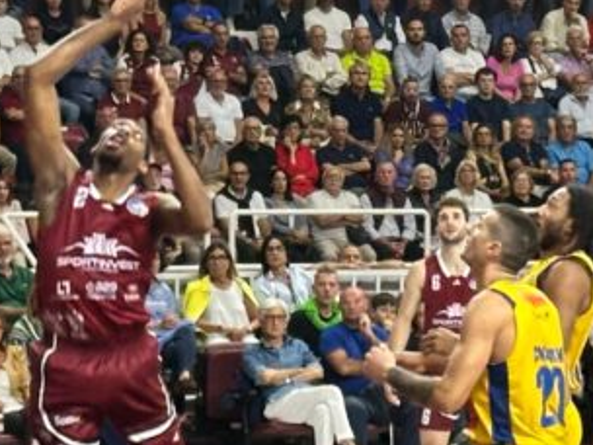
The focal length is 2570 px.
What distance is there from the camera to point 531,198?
1986 cm

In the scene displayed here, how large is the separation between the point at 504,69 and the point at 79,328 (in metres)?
13.1

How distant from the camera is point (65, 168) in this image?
28.4 ft

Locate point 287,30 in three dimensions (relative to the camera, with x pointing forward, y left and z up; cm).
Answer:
(2118, 7, 157)

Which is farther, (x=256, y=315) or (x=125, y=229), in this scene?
(x=256, y=315)

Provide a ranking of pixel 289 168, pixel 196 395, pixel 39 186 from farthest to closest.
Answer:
pixel 289 168 > pixel 196 395 > pixel 39 186

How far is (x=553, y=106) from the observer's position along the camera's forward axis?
69.8 feet

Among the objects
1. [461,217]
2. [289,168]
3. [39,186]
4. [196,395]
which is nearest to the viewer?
[39,186]

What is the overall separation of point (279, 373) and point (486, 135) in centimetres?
459

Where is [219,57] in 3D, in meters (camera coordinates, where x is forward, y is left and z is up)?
(20.34, 0.60, 1.29)

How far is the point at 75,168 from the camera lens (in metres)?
8.76

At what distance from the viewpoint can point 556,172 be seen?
20.0 m

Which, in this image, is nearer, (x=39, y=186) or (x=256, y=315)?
(x=39, y=186)

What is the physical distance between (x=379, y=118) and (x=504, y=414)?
1239 centimetres

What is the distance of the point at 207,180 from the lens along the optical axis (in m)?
18.8

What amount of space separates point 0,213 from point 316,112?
340 cm

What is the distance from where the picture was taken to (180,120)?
19477mm

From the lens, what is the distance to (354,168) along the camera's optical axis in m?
19.6

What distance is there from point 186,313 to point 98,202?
819cm

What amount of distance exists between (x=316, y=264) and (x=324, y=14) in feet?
14.0

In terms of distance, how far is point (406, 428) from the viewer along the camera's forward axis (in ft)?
52.9

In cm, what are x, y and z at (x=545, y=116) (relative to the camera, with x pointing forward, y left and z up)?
(2098, -203, 87)

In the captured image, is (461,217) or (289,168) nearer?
(461,217)
